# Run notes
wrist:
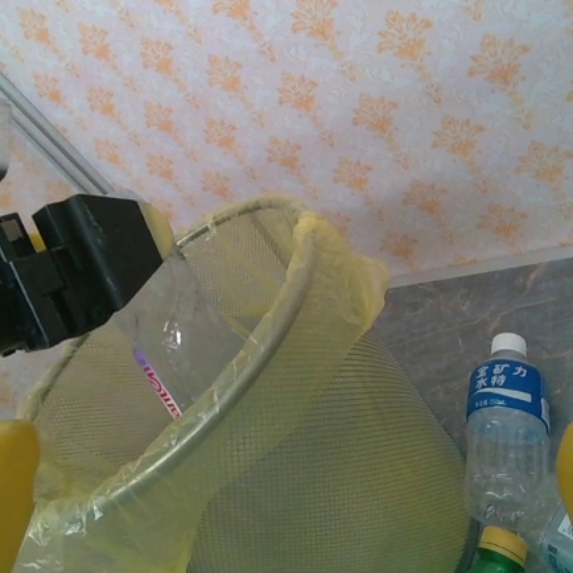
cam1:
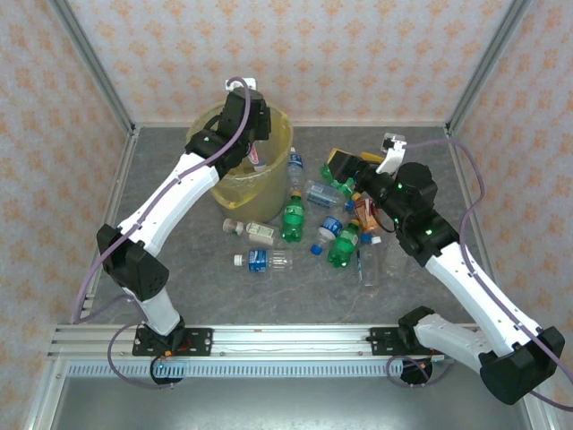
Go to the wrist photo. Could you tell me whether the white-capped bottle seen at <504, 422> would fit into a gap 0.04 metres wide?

No.

